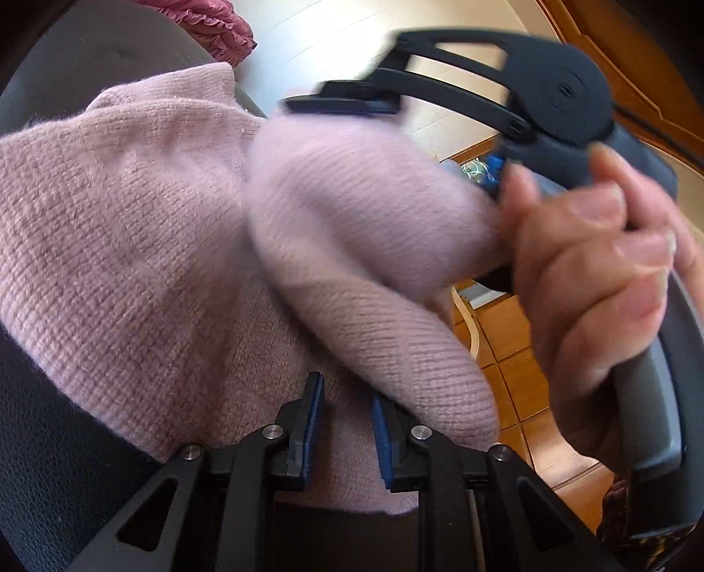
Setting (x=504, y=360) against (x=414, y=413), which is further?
(x=504, y=360)

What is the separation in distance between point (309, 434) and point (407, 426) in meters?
0.030

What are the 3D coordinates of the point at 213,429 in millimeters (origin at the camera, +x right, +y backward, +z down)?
(-44, -77, 40)

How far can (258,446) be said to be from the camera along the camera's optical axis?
0.210 ft

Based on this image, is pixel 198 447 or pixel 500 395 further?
pixel 500 395

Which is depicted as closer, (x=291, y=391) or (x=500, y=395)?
(x=291, y=391)

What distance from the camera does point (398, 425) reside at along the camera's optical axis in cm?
7.7

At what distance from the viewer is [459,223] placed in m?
0.084

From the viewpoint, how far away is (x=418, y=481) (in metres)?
0.061

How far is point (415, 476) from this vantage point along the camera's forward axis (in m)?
0.061

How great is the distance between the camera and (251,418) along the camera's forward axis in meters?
0.086

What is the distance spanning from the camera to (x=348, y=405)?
106 mm

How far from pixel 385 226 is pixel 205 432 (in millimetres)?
92

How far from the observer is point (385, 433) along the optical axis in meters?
0.076

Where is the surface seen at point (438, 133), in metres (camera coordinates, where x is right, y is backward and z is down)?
(0.774, -1.839, -1.484)

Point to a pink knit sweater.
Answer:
[131,246]

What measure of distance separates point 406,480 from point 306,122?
5.04 inches

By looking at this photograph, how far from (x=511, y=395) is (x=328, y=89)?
54.31 inches
